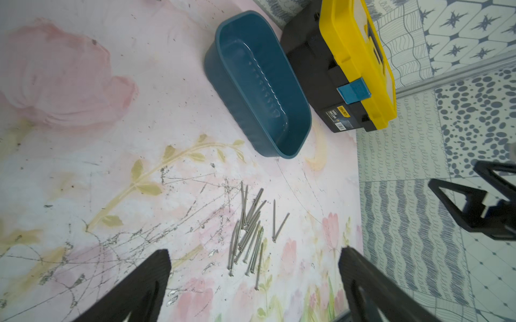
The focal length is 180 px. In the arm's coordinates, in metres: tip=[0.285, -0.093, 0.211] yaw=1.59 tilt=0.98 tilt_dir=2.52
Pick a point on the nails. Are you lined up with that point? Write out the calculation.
Nails: pixel (248, 237)
Going straight down, the gripper lands at: (155, 228)
Gap right in the image ~ 0.159 m
Gap up in the image ~ -0.025 m
Image right, in the arm's axes = (cos(yaw), sin(yaw)) = (cos(1.59), sin(1.59)) = (-0.019, 1.000)
Image up, in the arm's axes = (-sin(yaw), cos(yaw)) = (-1.000, -0.019)
Move = gap right * image right + gap up * image up = 0.159 * (-0.019, 1.000) + (-0.025) * (-1.000, -0.019) = (0.022, 0.159) m
New position = tip + move = (0.285, -0.093) + (0.022, 0.159) = (0.307, 0.066) m
Distance to move = sqrt(0.022**2 + 0.159**2) = 0.161 m
Lined up (within 0.02 m)? 0.161 >= 0.02, so no
